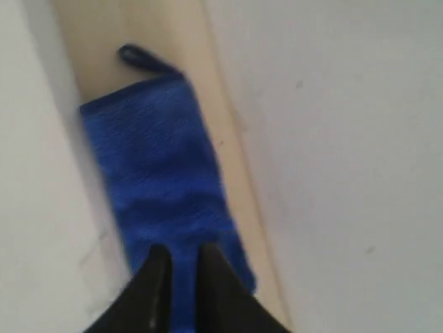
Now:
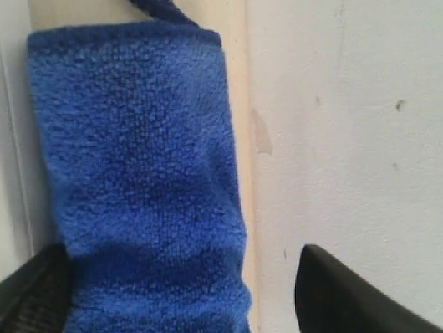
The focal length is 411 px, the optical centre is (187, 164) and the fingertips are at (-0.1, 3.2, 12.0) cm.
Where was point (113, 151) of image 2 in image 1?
[126, 153]
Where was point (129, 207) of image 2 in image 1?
[141, 179]
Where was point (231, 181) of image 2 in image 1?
[203, 153]
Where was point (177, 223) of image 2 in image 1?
[169, 182]
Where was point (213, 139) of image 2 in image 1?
[185, 133]
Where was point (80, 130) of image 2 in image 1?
[109, 147]
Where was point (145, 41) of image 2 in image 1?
[130, 96]
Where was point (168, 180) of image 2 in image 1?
[158, 160]
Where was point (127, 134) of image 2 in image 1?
[131, 143]
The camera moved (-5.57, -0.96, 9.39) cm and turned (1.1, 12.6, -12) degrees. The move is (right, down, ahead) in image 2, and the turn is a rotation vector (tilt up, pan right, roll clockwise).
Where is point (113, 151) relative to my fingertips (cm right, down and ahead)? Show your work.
Match in image 1: (126, 153)
Lens distortion: small
Corrected for the turn = (126, 153) rotated by (-1.1, -12.6, 12) degrees = (33, 137)
Parallax in x = 33 − 113 = -80 px
Pixels from centre = 33 − 187 = -154 px
Depth = (focal length × move right − pixels from centre × move ahead) ÷ parallax = (411 × (-5.57) − (-154) × 9.39) ÷ (-80) = (-2289.27 − (-1446.06)) ÷ (-80) = -843.21 ÷ (-80) = 10.5 cm
Right of the camera = (x − centre x) × depth ÷ focal length = (113 − 187) × 10.5 ÷ 411 = -1.9 cm
Down from the camera = (y − centre y) × depth ÷ focal length = (151 − 164) × 10.5 ÷ 411 = -0.3 cm
Offset = (right, down, depth) − fingertips = (-1.9, -0.3, 10.5) − (-0.1, 3.2, 12.0) = (-1.8, -3.5, -1.5) cm
Between the fingers? no
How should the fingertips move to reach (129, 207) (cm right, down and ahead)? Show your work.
Match in image 1: (141, 179)
Lens distortion: small
Corrected for the turn = (141, 179) rotated by (-1.1, -12.6, 12) degrees = (43, 168)
Parallax in x = 43 − 129 = -86 px
Pixels from centre = 43 − 187 = -144 px
Depth = (focal length × move right − pixels from centre × move ahead) ÷ parallax = (411 × (-5.57) − (-144) × 9.39) ÷ (-86) = (-2289.27 − (-1352.16)) ÷ (-86) = -937.11 ÷ (-86) = 10.9 cm
Right of the camera = (x − centre x) × depth ÷ focal length = (129 − 187) × 10.9 ÷ 411 = -1.5 cm
Down from the camera = (y − centre y) × depth ÷ focal length = (207 − 164) × 10.9 ÷ 411 = 1.1 cm
Offset = (right, down, depth) − fingertips = (-1.5, 1.1, 10.9) − (-0.1, 3.2, 12.0) = (-1.4, -2.1, -1.1) cm
Between the fingers? no
